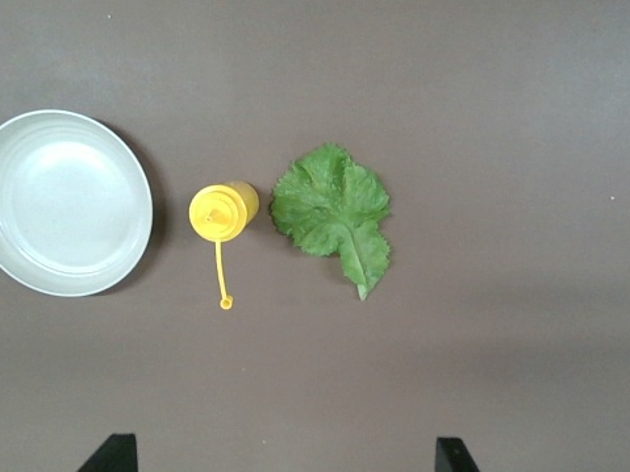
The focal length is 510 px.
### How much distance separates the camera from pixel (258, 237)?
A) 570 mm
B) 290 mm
A

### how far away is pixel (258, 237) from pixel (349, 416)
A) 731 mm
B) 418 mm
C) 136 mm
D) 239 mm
D

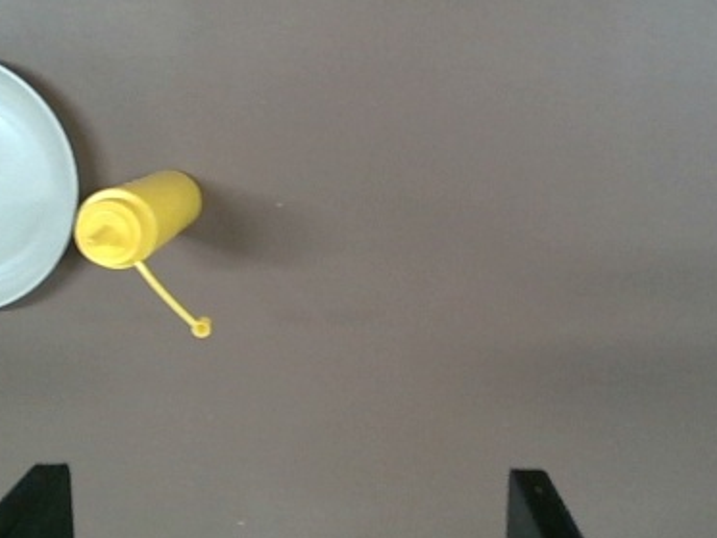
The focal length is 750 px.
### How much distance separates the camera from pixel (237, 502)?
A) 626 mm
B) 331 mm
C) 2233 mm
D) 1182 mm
A

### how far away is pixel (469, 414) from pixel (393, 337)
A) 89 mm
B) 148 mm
A

